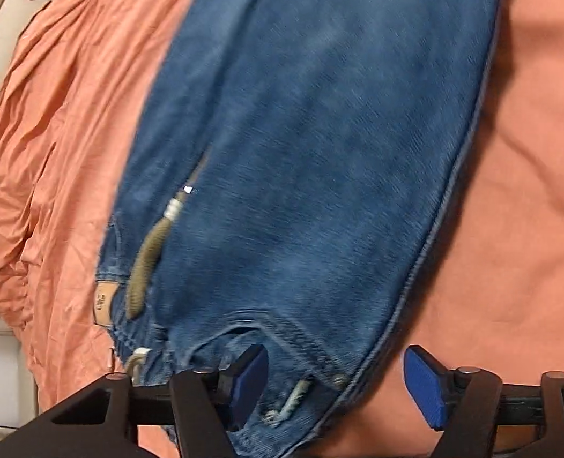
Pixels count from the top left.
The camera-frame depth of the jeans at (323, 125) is 194 millimeters.
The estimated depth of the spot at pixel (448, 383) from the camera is 92 millimeters.
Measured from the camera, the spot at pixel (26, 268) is 858 millimeters away.
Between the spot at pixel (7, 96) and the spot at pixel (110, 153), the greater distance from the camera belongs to the spot at pixel (7, 96).
